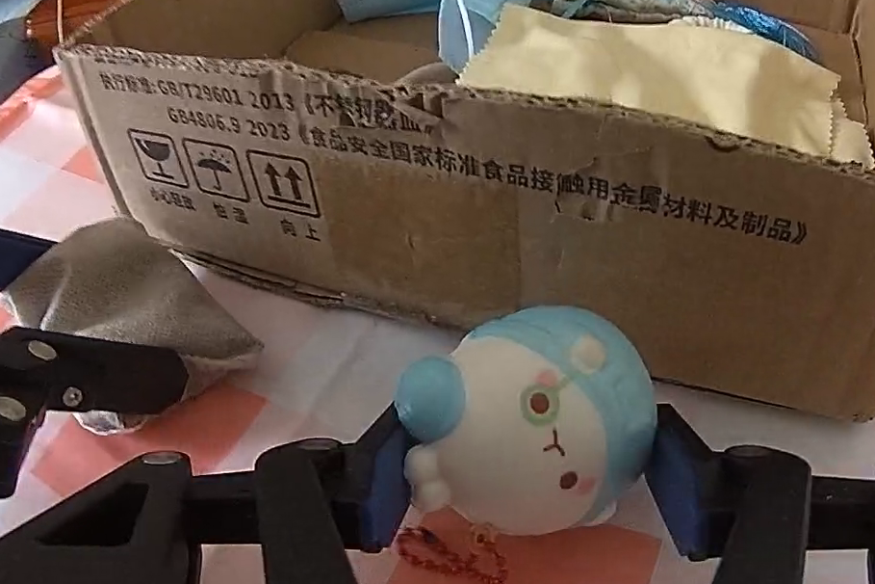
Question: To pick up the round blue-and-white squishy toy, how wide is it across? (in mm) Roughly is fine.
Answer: 45

